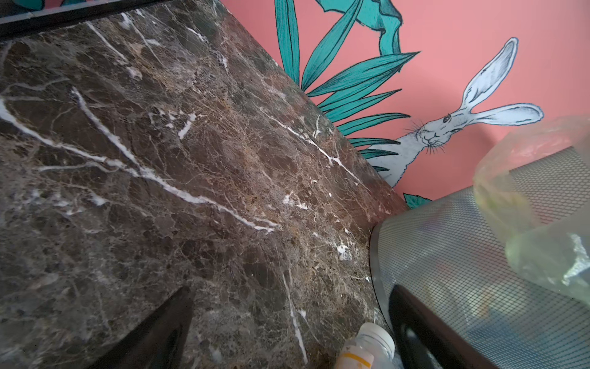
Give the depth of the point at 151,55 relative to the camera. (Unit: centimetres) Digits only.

24.3

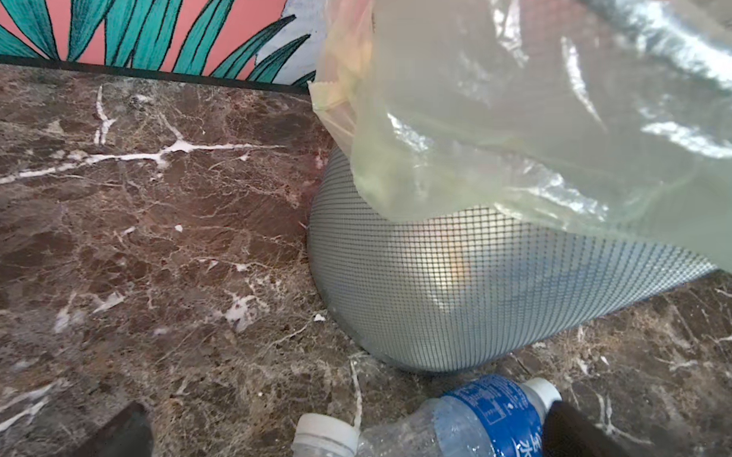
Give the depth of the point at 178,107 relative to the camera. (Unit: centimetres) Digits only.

38.9

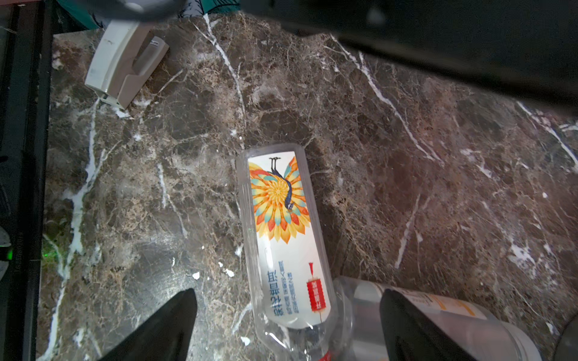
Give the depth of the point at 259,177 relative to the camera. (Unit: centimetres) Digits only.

15.2

